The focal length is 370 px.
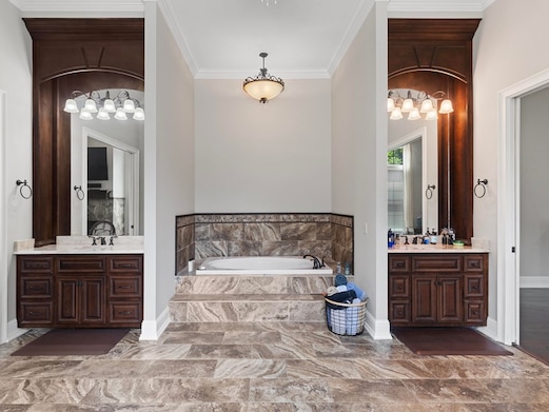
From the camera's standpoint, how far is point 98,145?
4.18m

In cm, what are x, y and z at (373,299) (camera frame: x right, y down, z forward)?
(95, 91, 360)

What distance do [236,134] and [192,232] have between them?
1.60 meters

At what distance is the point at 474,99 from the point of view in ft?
12.9

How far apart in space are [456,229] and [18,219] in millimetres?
4629

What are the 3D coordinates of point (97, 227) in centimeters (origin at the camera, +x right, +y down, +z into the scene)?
(-203, 24, 414)

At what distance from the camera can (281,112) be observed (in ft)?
18.0

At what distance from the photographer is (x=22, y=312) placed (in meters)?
3.53

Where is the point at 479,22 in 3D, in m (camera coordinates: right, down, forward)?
(2.11, -1.89, 3.81)

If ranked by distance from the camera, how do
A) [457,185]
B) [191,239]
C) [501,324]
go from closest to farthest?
[501,324] < [457,185] < [191,239]

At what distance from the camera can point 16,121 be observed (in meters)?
3.50

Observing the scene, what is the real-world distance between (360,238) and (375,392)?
1.75 metres

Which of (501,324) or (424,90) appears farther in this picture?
(424,90)

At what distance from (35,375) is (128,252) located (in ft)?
3.98

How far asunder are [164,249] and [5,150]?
5.69 feet

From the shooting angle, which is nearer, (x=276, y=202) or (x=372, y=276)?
(x=372, y=276)

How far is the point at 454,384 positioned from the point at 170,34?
13.6 ft

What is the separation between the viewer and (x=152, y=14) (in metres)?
3.39

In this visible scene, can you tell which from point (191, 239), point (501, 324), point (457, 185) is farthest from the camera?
point (191, 239)

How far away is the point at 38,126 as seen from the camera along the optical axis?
375 centimetres

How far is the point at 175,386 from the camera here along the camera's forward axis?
259 cm

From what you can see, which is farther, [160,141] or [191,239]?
[191,239]

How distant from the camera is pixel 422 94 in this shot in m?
4.45
